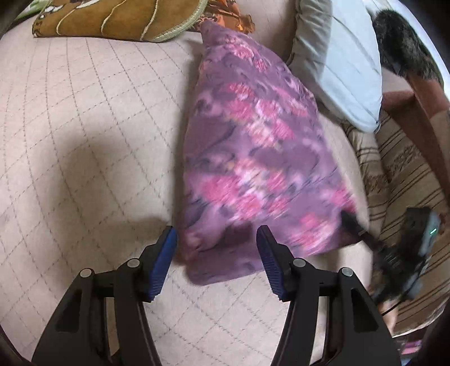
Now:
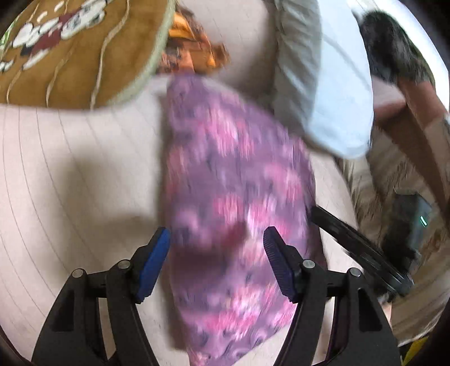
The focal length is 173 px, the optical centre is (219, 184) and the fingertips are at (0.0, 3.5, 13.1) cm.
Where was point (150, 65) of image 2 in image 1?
[192, 18]
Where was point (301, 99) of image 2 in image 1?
[313, 59]
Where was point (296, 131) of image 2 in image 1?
[309, 86]
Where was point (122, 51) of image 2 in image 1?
[173, 4]
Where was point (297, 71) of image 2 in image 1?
[310, 39]
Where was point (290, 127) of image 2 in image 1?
[304, 82]
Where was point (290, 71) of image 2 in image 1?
[305, 39]
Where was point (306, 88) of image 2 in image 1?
[318, 50]
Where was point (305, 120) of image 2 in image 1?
[317, 74]
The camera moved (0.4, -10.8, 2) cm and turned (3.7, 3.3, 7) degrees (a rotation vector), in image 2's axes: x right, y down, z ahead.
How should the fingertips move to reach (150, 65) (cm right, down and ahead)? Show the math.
Same point in image 1: (192, 18)
Lens distortion: too large to triangulate
Depth by eye ≈ 19.1 cm
Right of the camera ≈ -10.1 cm
Down from the camera ≈ -17.2 cm
From the fingertips = (right, down, depth) - fingertips = (-10.1, -17.2, 19.1) - (0.0, 3.5, 13.1) = (-10.1, -20.7, 6.0) cm
Between the fingers? no
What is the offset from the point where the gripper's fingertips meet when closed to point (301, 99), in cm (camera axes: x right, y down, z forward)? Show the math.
Same point in image 1: (313, 59)
Lens distortion: too large to triangulate
Depth by eye ≈ 23.6 cm
Right of the camera ≈ 13.5 cm
Down from the camera ≈ -13.9 cm
From the fingertips = (right, down, depth) - fingertips = (13.5, -13.9, 23.6) - (0.0, 3.5, 13.1) = (13.5, -17.4, 10.5) cm
Between the fingers? no
